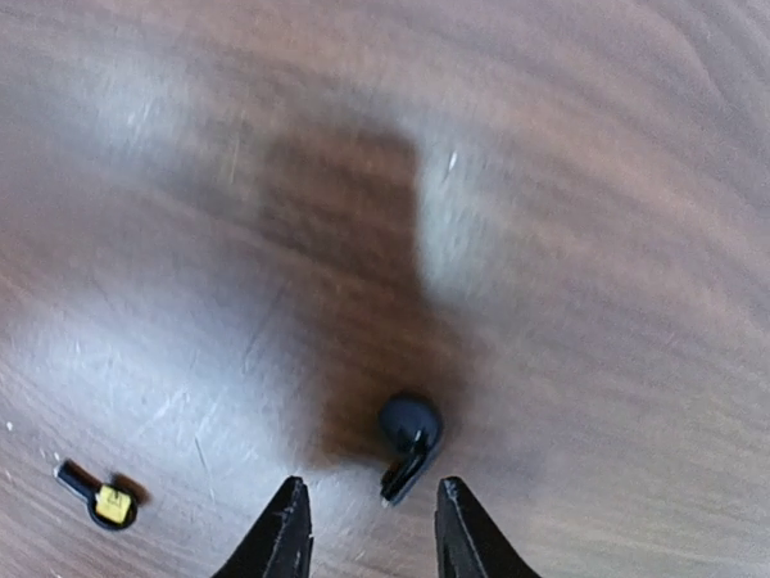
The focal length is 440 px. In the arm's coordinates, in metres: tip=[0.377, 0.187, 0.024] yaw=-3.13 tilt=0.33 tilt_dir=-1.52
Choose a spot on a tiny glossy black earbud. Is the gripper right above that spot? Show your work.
Tiny glossy black earbud: at (412, 424)
Where the gripper would land: (373, 469)
Offset right in the picture ~ 0.010 m
Offset up in the picture ~ 0.014 m
Picture right, in the arm's axes = (cos(yaw), sin(yaw)) = (cos(-3.13), sin(-3.13)) = (-1.000, -0.012)
Picture up, in the arm's axes = (-sin(yaw), cos(yaw)) = (0.012, -1.000)
Move = offset right * picture right + offset up * picture up = 0.010 * (-1.000, -0.012) + 0.014 * (0.012, -1.000) = (-0.010, -0.014) m
New position = tip + move = (0.377, 0.187) + (-0.010, -0.014) = (0.367, 0.173) m
Length of the move = sqrt((-0.010)**2 + (-0.014)**2) = 0.017 m
Lined up (within 0.02 m)? 0.017 < 0.02, so yes
